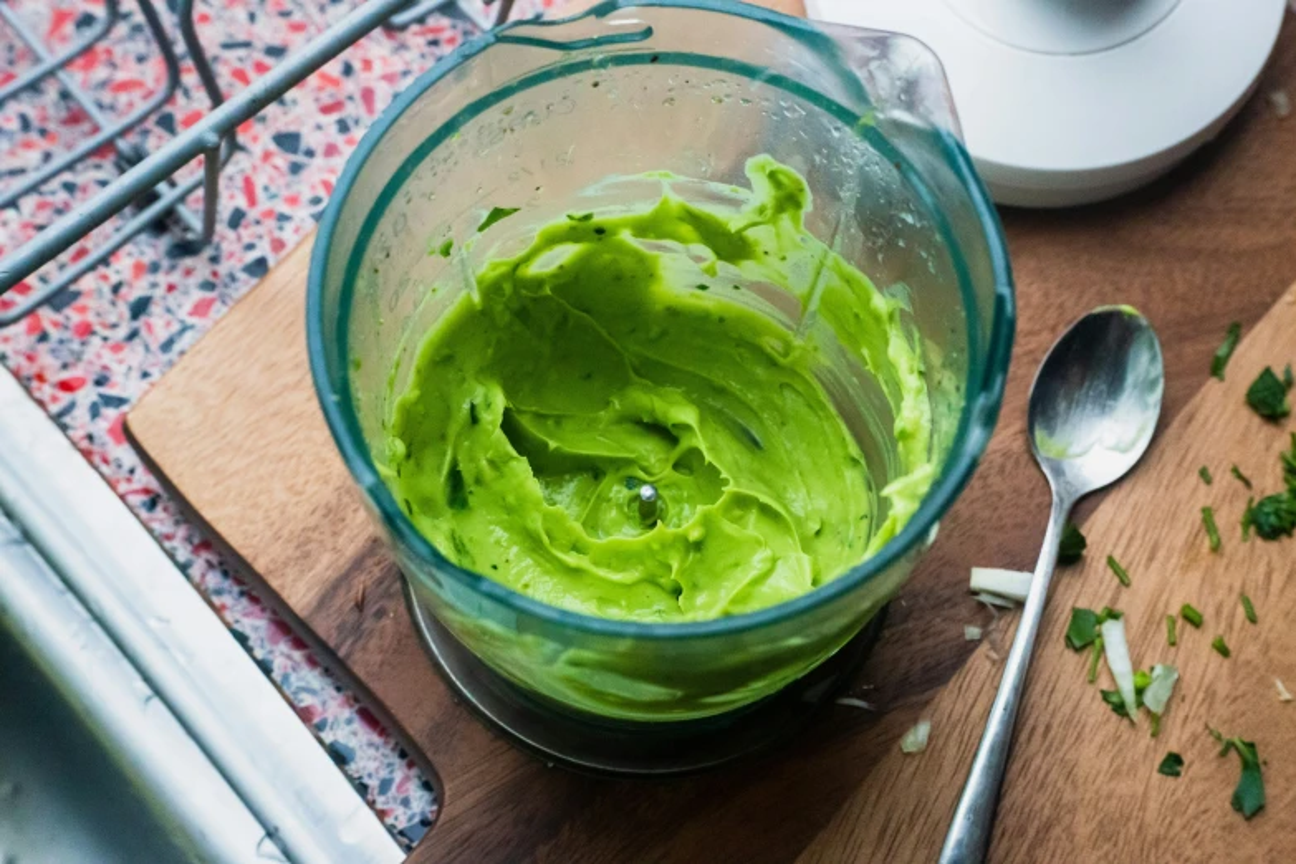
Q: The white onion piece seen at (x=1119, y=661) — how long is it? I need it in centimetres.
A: Maybe 2.4 cm.
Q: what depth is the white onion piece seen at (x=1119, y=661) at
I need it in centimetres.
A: The camera is 46.3 cm from the white onion piece seen at (x=1119, y=661).
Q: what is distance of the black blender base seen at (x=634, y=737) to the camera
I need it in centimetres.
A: The depth is 44.9 cm.
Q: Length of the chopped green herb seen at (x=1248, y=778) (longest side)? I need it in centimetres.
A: I'd guess 1.8 cm.
